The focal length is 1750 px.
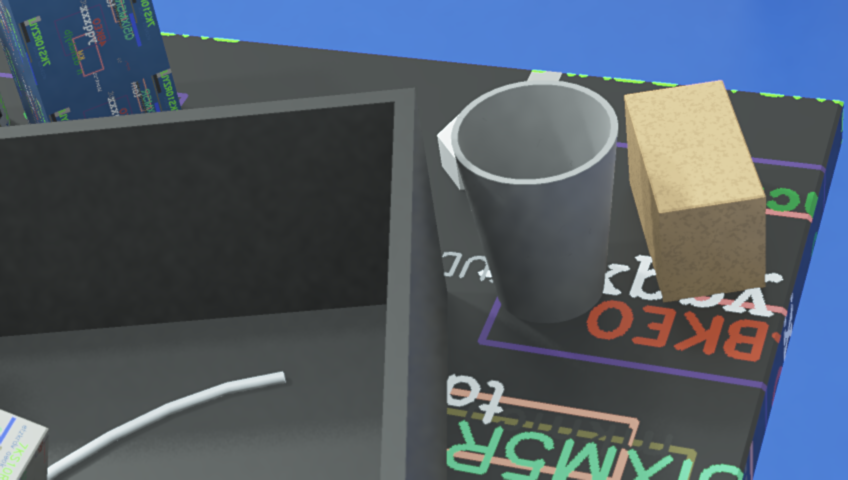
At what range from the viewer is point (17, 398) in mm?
806

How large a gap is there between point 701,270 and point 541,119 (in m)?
0.10

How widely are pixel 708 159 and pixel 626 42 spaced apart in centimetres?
161.9

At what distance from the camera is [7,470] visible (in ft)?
2.19

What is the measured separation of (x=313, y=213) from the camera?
2.577 ft

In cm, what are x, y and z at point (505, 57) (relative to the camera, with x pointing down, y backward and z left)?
(-24.9, -239.4, -11.1)

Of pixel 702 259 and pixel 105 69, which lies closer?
pixel 702 259

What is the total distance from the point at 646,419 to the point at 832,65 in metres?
1.63

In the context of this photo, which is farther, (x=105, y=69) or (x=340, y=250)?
(x=105, y=69)

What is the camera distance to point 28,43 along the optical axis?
2.745 feet

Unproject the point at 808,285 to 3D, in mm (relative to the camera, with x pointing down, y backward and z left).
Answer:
(52, -1988, -436)

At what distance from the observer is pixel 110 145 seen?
76.1cm

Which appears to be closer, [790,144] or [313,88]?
[790,144]

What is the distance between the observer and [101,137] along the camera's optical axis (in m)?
0.76

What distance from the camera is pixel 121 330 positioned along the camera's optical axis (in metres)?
0.83

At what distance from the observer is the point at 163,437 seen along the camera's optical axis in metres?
0.78

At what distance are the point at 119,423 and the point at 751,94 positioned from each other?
367 mm
